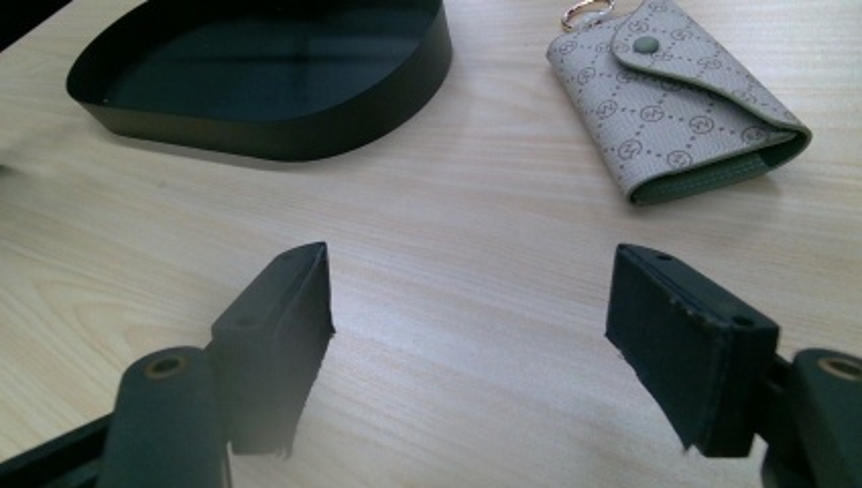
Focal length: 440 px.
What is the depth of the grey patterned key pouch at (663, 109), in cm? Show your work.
Actual size ≈ 6.8 cm
Opposite edges: (607, 166), (723, 50)
Size in the image = √((723 - 607)² + (166 - 50)²) = 164 px
Distance from the camera = focal length · actual size / size in the image = 440 · 6.8 / 164 = 18.2 cm
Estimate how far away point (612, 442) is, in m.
0.133
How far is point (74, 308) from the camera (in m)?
0.223
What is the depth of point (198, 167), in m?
0.266
